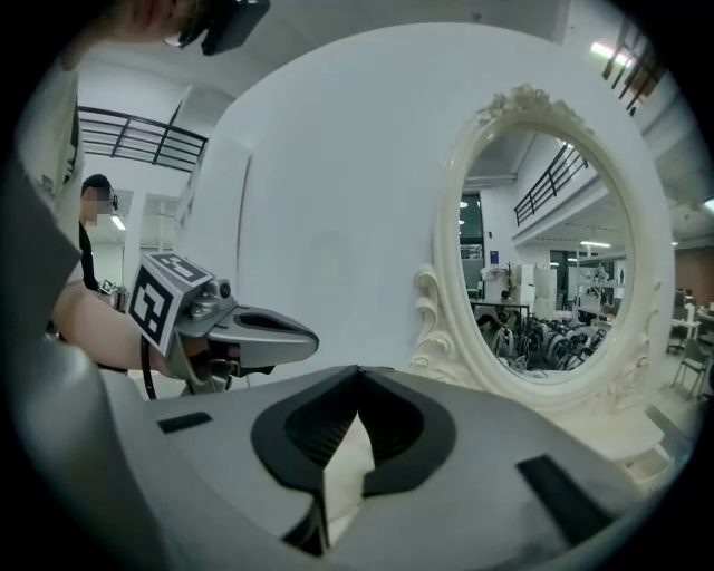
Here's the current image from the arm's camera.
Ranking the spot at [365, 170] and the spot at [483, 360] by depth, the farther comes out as the spot at [365, 170].
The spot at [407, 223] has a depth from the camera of 37.2 cm.
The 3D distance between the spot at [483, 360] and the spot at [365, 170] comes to 53.2 cm.
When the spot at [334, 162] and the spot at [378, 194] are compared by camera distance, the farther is the spot at [334, 162].
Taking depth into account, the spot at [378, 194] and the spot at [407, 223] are 11.3 cm apart.
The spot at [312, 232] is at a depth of 51.6 cm.
